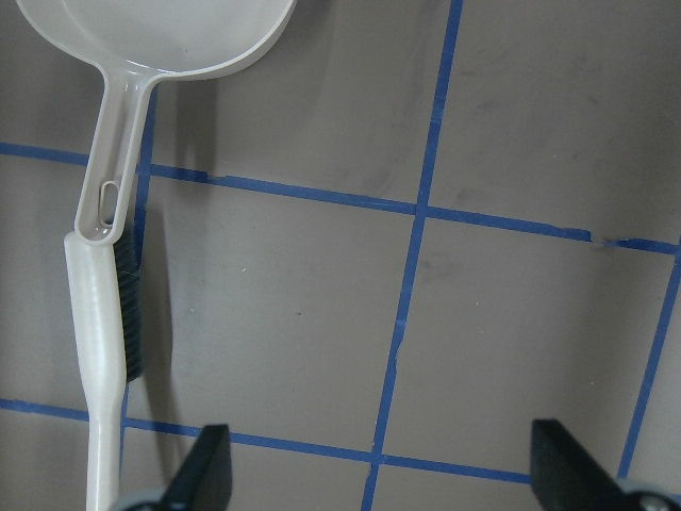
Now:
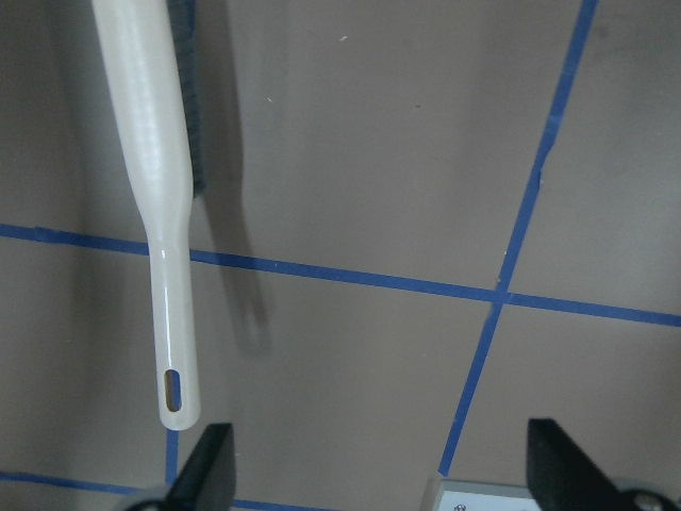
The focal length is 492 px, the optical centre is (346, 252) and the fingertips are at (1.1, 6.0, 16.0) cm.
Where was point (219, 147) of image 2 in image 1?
[155, 342]
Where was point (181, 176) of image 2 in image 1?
[116, 372]
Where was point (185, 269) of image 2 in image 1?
[114, 440]
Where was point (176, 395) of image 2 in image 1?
out of view
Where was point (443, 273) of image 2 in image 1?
[328, 438]
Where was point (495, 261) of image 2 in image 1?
[368, 429]
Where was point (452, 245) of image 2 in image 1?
[334, 415]
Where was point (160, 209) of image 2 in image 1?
[99, 395]
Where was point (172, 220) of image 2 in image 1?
[108, 404]
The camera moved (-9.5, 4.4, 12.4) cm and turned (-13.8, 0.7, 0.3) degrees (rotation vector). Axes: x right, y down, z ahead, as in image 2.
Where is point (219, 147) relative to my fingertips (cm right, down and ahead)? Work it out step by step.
Match in image 1: (155, 342)
Lens distortion: small
Without the rotation = (155, 342) rotated by (13.8, -0.7, -0.3) degrees = (151, 224)
Parallax in y = 224 - 147 = 77 px
Pixels from centre = 224 - 252 = -28 px
Depth = (focal length × move down - pixels from centre × move ahead) / parallax = (492 × 4.4 - (-28) × 12.4) / 77 = (2164.8 - (-347.2)) / 77 = 2512 / 77 = 32.6 cm
Right of the camera = (x - centre x) × depth / focal length = (219 - 346) × 32.6 / 492 = -8.4 cm
Down from the camera = (y - centre y) × depth / focal length = (147 - 252) × 32.6 / 492 = -7.0 cm
Offset = (right, down, depth) - fingertips = (-8.4, -7.0, 32.6) - (1.1, 6.0, 16.0) = (-9.5, -13.0, 16.6) cm
Is that point where the fingertips would close? no
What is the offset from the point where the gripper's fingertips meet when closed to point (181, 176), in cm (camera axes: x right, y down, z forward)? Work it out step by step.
Match in image 1: (116, 372)
Lens distortion: small
Without the rotation = (116, 372) rotated by (13.8, -0.7, -0.3) degrees = (116, 253)
Parallax in y = 253 - 176 = 77 px
Pixels from centre = 253 - 252 = 1 px
Depth = (focal length × move down - pixels from centre × move ahead) / parallax = (492 × 4.4 - 1 × 12.4) / 77 = (2164.8 - 12.4) / 77 = 2152.4 / 77 = 28.0 cm
Right of the camera = (x - centre x) × depth / focal length = (181 - 346) × 28.0 / 492 = -9.4 cm
Down from the camera = (y - centre y) × depth / focal length = (176 - 252) × 28.0 / 492 = -4.3 cm
Offset = (right, down, depth) - fingertips = (-9.4, -4.3, 28.0) - (1.1, 6.0, 16.0) = (-10.5, -10.3, 12.0) cm
Is that point where the fingertips would close? no
